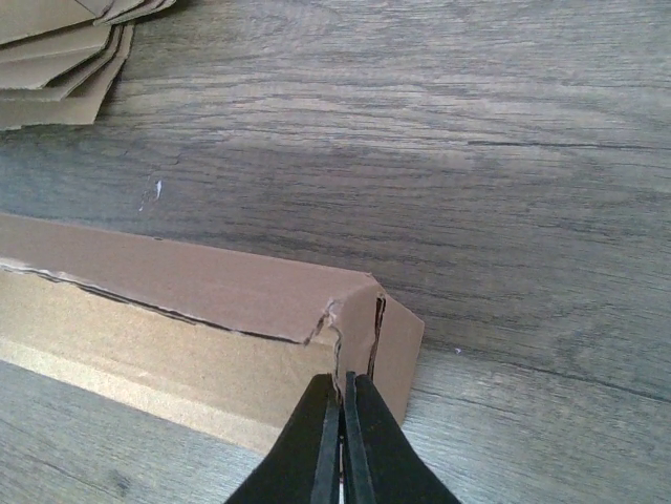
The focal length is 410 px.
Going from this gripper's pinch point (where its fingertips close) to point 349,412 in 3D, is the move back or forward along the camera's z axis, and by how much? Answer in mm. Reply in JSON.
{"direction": "back", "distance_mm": 18}

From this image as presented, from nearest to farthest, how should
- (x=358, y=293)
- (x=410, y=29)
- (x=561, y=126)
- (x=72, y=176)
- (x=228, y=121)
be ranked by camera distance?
(x=358, y=293) < (x=561, y=126) < (x=410, y=29) < (x=228, y=121) < (x=72, y=176)

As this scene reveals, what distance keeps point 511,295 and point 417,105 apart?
109mm

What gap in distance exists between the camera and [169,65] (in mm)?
279

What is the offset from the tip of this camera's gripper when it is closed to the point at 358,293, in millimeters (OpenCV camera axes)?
(4, -25, 3)

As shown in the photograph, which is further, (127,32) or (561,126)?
(127,32)

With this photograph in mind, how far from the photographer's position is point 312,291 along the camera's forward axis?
3.81 inches

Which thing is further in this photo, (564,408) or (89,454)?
(89,454)

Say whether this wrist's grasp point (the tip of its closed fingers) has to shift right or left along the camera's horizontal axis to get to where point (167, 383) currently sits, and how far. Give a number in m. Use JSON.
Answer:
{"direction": "left", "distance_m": 0.051}

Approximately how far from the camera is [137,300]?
0.100 meters

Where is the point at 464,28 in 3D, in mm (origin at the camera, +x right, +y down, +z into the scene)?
(70, -119, 217)

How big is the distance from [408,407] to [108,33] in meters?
0.313

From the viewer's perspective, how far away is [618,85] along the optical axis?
18.8cm

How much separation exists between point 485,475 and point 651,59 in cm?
20.1

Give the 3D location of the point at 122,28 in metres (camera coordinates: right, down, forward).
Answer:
(-0.154, -0.162, 0.294)

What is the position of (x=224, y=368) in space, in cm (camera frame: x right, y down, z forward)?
(-3.0, 3.2, 11.3)

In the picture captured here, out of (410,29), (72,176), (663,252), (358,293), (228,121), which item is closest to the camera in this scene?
(358,293)

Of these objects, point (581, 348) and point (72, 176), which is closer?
point (581, 348)

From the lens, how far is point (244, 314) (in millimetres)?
92

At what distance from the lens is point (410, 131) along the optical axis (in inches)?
8.49

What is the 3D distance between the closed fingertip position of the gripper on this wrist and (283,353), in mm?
21

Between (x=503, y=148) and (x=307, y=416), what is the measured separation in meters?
0.174

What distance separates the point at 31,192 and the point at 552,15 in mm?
354

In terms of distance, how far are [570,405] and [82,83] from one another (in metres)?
0.347

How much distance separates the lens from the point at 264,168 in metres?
0.240

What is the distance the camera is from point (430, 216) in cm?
20.4

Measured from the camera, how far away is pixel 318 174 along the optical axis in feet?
0.748
